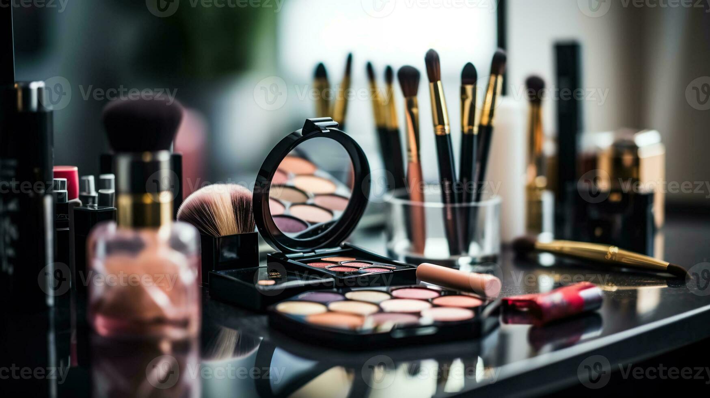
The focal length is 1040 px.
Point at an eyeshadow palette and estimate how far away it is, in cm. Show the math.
Position in the image: (383, 317)
Edges: (268, 317), (496, 315)
Size in the image = sqrt((496 - 268)^2 + (317 - 315)^2) = 228 px
Actual size: about 12.7 cm
Depth = focal length * actual size / size in the image = 1040 * 12.7 / 228 = 57.9 cm
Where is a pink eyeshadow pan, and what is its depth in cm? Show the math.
Position in the image: (458, 301)
Edges: (434, 301), (483, 302)
Size in the image = sqrt((483 - 434)^2 + (302 - 301)^2) = 49 px
Actual size: about 2.9 cm
Depth = focal length * actual size / size in the image = 1040 * 2.9 / 49 = 61.6 cm
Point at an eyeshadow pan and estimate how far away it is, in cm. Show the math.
Position in the image: (336, 320)
Edges: (306, 318), (364, 321)
Size in the image = sqrt((364 - 306)^2 + (321 - 318)^2) = 58 px
Actual size: about 3.2 cm
Depth = focal length * actual size / size in the image = 1040 * 3.2 / 58 = 57.4 cm
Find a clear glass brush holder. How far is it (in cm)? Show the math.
Position in the image: (437, 229)
Edges: (387, 224), (499, 234)
Size in the image = sqrt((499 - 387)^2 + (234 - 224)^2) = 112 px
Actual size: about 8.3 cm
Depth = focal length * actual size / size in the image = 1040 * 8.3 / 112 = 77.1 cm
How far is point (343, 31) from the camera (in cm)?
87.4
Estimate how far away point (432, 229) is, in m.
0.763
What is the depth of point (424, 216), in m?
0.763
